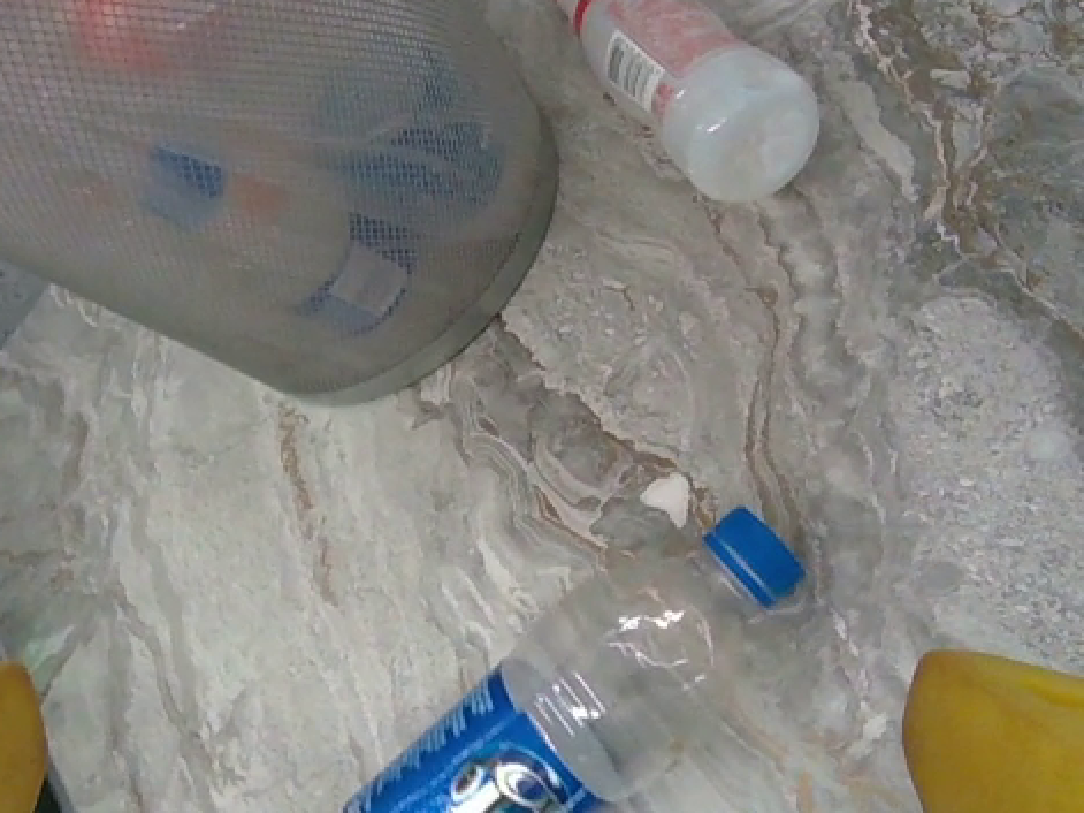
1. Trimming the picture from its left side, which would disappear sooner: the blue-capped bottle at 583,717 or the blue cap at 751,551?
the blue-capped bottle
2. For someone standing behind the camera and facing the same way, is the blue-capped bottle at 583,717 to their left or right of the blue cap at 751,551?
left
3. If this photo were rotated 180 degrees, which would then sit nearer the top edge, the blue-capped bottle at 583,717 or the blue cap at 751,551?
the blue-capped bottle
